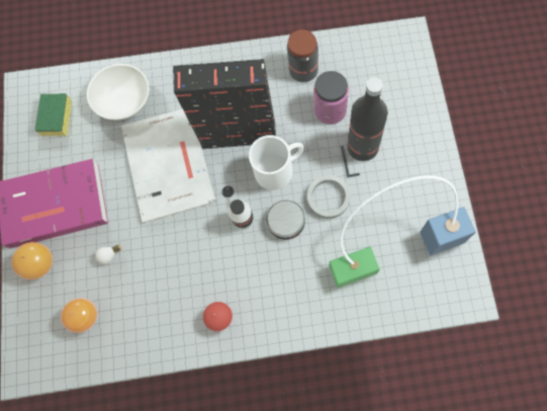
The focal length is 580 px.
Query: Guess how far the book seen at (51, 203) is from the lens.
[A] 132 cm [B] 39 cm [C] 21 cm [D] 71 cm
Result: [A]
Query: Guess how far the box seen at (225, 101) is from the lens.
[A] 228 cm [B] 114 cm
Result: [B]
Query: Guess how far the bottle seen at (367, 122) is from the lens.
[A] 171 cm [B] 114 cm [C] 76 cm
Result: [B]
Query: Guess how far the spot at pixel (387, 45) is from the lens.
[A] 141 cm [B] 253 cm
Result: [A]
